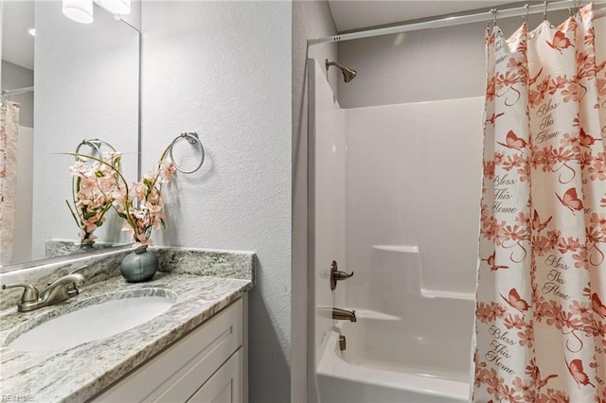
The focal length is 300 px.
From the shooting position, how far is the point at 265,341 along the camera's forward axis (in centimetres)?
106

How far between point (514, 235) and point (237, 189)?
3.06 ft

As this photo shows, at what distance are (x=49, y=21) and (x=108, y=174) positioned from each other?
0.54m

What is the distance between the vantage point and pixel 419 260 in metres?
2.01

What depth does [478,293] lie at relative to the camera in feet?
3.23

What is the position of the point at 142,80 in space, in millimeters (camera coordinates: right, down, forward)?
(-687, -517, 1264)

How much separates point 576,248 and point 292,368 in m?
0.98

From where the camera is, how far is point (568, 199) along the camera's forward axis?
0.89m

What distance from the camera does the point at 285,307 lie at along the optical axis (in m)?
1.05

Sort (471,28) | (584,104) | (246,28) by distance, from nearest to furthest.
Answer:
(584,104), (246,28), (471,28)

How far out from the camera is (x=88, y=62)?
44.8 inches

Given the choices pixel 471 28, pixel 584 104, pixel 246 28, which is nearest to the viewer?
pixel 584 104

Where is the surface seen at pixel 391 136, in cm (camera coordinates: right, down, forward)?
(62, -46, 208)

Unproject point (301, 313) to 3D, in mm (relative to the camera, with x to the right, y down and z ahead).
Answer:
(-6, 449, 1182)

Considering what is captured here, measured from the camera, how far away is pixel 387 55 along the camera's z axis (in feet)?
6.95

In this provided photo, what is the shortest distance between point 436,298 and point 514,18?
1882 millimetres

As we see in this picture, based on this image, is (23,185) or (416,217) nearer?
(23,185)

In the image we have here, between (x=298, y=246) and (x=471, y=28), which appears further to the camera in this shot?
(x=471, y=28)

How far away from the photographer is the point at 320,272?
1.36 m

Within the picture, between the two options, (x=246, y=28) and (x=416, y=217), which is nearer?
(x=246, y=28)

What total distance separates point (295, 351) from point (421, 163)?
4.90 feet

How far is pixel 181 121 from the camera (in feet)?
3.92

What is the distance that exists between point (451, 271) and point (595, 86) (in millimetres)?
1329
